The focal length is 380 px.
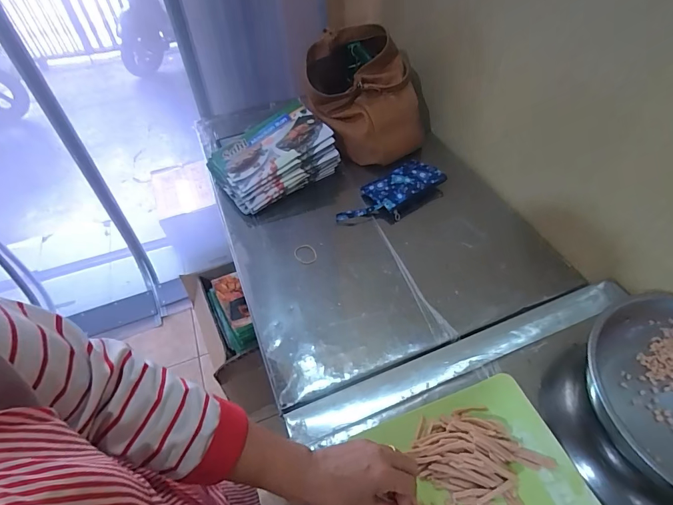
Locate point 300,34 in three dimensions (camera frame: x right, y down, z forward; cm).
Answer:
(-10.9, -66.5, 116.1)

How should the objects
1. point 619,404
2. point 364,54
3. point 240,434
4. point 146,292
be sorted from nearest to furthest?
point 240,434, point 619,404, point 364,54, point 146,292

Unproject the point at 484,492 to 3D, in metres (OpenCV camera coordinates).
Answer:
(0.167, 0.271, 0.432)

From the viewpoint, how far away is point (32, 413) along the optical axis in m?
0.218

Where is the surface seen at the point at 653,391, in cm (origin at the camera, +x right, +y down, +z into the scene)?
(42.5, 18.6, 51.1)

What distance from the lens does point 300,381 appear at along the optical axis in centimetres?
61.2

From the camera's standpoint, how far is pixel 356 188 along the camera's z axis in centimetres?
100.3

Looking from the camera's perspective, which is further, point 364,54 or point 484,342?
point 364,54

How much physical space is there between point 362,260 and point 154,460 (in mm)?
518

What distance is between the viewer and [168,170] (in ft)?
6.528

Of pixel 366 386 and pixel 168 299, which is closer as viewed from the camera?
pixel 366 386

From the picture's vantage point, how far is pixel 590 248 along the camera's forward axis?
2.342 feet

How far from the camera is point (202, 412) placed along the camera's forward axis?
14.00 inches

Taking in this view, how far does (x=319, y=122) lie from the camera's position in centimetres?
91.3

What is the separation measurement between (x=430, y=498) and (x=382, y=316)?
299 millimetres

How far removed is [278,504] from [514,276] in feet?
2.908

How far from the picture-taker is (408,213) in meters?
0.894

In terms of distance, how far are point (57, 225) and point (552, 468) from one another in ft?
8.016

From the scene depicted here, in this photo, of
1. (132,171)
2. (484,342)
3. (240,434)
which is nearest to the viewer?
(240,434)

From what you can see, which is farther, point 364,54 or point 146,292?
point 146,292

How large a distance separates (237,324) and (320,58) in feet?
2.411

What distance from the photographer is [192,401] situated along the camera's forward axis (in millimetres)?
351

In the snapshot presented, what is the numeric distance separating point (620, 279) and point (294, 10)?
1032 mm
